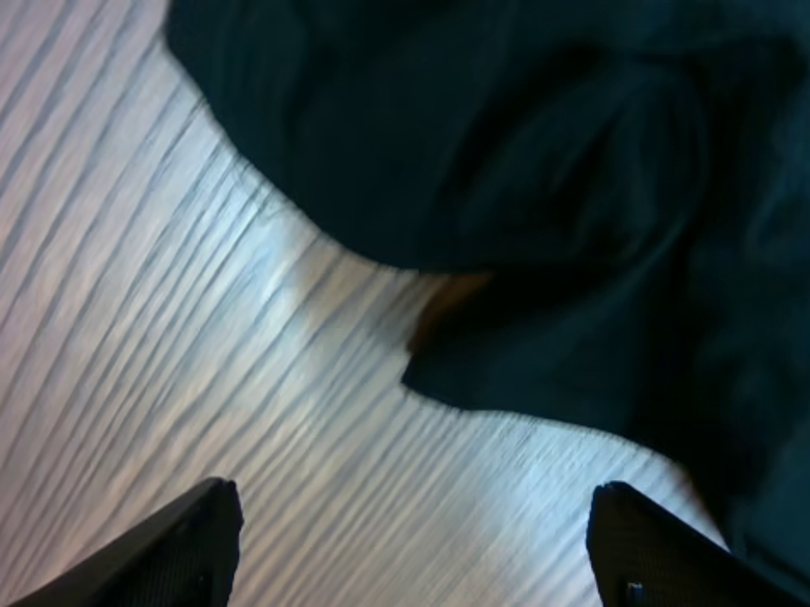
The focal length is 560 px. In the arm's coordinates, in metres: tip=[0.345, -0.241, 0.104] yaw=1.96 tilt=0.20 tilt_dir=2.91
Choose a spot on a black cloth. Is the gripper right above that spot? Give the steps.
Black cloth: at (682, 159)
Spot straight below the gripper: (379, 321)
Offset right in the picture ≈ 0.099 m
Offset up in the picture ≈ 0.058 m
Picture right, in the arm's axes = (cos(yaw), sin(yaw)) = (cos(1.96), sin(1.96)) = (-0.379, 0.925)
Picture up, in the arm's axes = (-sin(yaw), cos(yaw)) = (-0.925, -0.379)
Move = offset right × picture right + offset up × picture up = 0.099 × (-0.379, 0.925) + 0.058 × (-0.925, -0.379) = (-0.091, 0.070) m
New position = tip + move = (0.345, -0.241) + (-0.091, 0.070) = (0.254, -0.171) m
Length of the move = √((-0.091)² + 0.070²) = 0.115 m
Lined up (within 0.02 m)? 0.115 ≥ 0.02, so no
